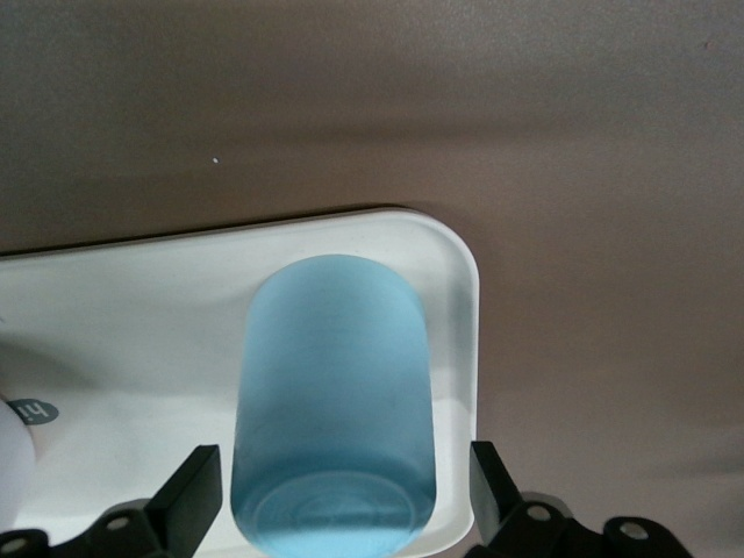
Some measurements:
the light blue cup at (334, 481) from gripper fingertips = 5.5 cm.
